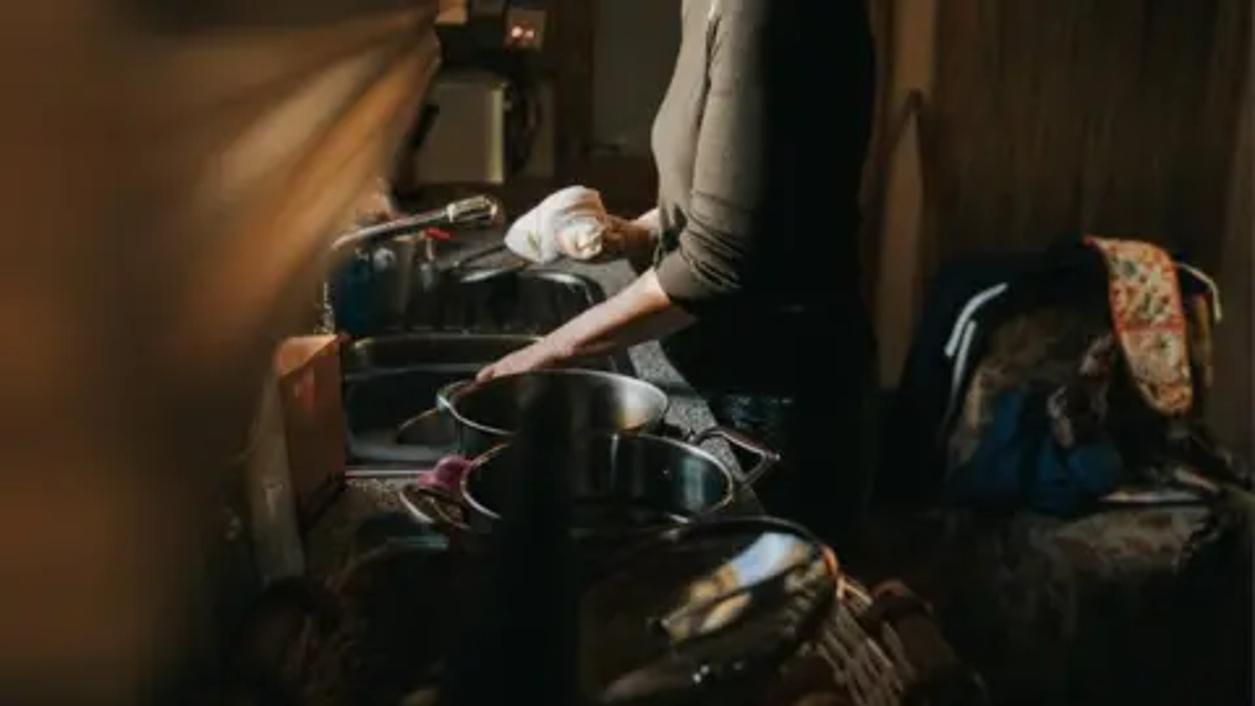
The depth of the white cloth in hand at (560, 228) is 10.2ft.
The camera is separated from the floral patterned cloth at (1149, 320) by 14.4ft.
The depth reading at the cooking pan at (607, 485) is 7.5ft.
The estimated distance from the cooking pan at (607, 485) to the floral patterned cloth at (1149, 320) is 7.8ft.
